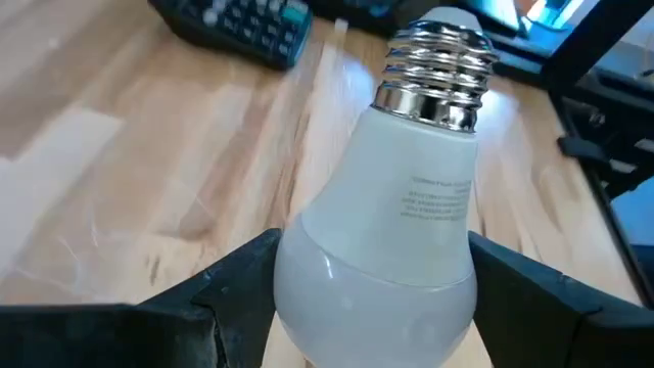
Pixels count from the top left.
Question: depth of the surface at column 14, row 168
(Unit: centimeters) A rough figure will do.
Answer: The surface at column 14, row 168 is at a depth of 20 cm.

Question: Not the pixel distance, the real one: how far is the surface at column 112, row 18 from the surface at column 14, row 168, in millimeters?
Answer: The distance of the surface at column 112, row 18 from the surface at column 14, row 168 is about 171 mm.

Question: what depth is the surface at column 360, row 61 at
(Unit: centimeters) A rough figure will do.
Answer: Looking through the camera, the surface at column 360, row 61 is about 36 cm away.

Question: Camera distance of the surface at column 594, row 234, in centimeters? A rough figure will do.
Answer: The surface at column 594, row 234 sits 30 cm from the camera.

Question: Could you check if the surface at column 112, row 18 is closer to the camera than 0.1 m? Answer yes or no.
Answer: No.

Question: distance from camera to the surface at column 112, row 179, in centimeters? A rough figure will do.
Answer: The depth of the surface at column 112, row 179 is 21 cm.

